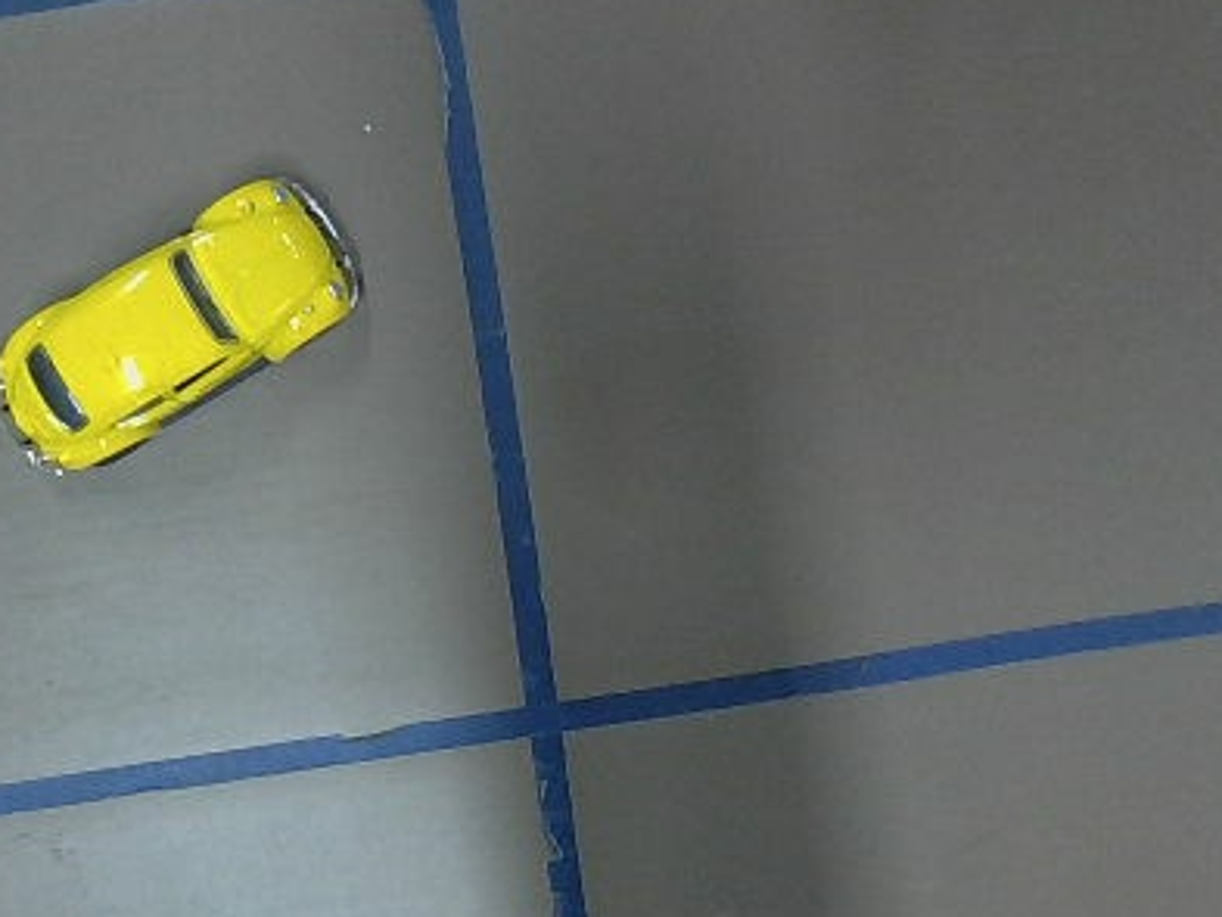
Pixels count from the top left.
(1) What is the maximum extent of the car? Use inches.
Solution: about 4 inches
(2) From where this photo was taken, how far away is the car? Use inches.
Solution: about 16 inches
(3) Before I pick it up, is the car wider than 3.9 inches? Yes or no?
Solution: no
